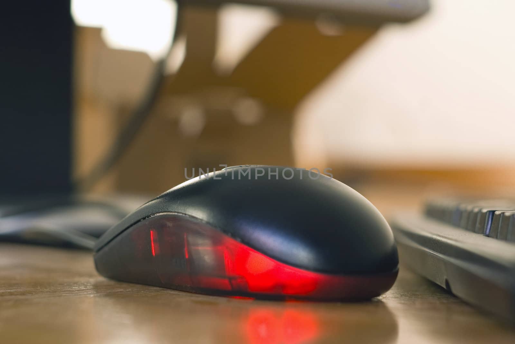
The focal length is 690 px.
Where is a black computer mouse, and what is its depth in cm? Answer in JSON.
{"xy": [255, 238], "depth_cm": 25.3}
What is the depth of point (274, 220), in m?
0.254
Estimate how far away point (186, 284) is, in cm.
27.1
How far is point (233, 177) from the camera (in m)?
0.280
